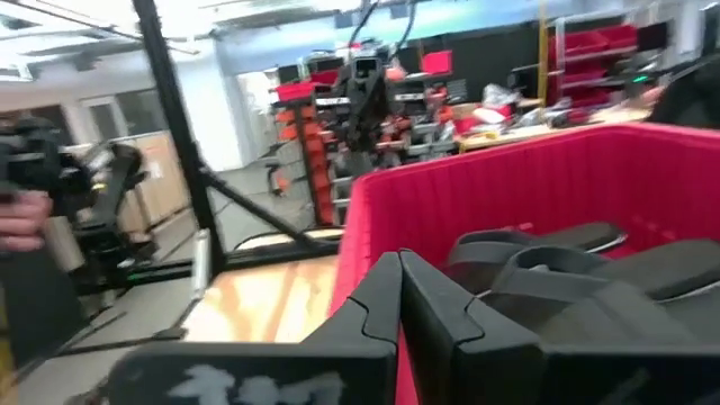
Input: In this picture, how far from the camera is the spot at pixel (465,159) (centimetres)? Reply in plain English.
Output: The range from the camera to the spot at pixel (465,159) is 55.7 cm.
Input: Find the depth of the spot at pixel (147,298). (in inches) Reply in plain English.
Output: The spot at pixel (147,298) has a depth from the camera of 108.6 in.
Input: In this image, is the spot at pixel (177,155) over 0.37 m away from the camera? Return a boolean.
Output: true
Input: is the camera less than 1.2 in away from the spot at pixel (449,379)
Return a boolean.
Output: false
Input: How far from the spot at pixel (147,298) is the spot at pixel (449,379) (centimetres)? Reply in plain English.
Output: From the spot at pixel (449,379) to the spot at pixel (147,298) it is 323.3 cm.
